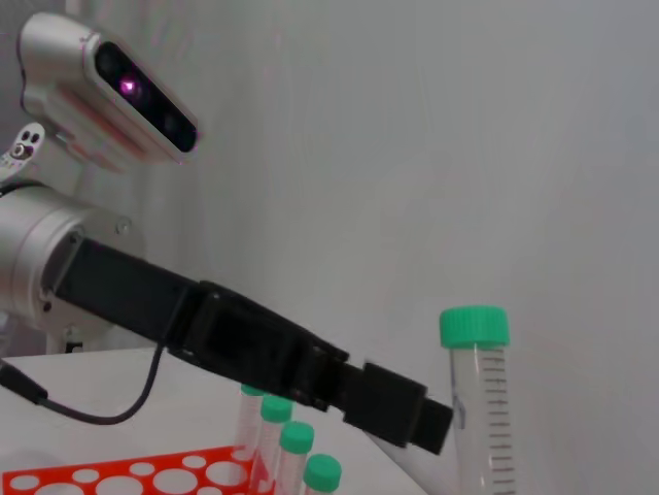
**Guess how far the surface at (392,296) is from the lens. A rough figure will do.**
63 cm

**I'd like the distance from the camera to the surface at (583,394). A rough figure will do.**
47 cm

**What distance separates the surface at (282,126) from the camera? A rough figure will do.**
78 cm

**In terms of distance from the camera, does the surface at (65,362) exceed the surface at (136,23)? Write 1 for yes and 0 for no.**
0

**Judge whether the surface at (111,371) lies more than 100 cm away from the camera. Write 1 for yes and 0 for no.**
0

